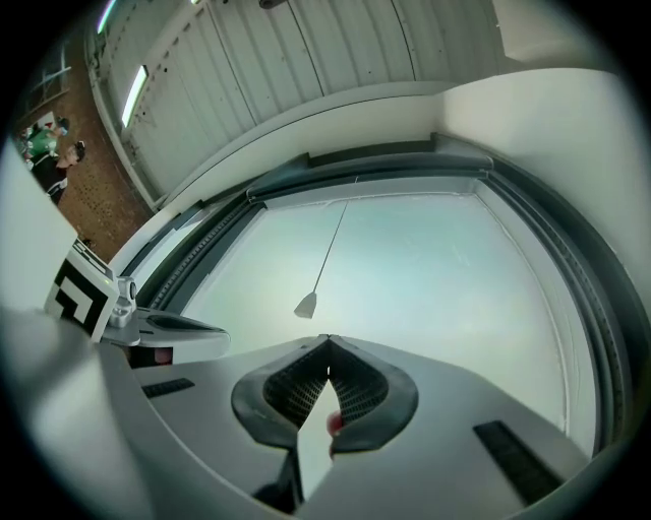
- How far apart are the surface at (334, 193) and the surface at (306, 301) in real space, point to point? Measure in cm.
- Around 36.8 centimeters
- How far apart are the surface at (375, 245) and the surface at (206, 189) in real space, point to point? Measure in cm.
- Around 210.5 centimeters
- How far apart are the surface at (197, 316) and the surface at (366, 338) in real space, point to point? Measure in cm.
- Around 36.6 centimeters
- The surface at (306, 301) or the surface at (206, 189): which one is nearer the camera?
- The surface at (306, 301)
- The surface at (375, 245) or the surface at (334, 193), which one's closer?
- The surface at (375, 245)
- How far does the camera sit from the surface at (323, 134)? Measure in cm.
- Around 88.5 centimeters
- Identify the one closer to the camera: the surface at (366, 338) or the surface at (197, 316).
- The surface at (366, 338)
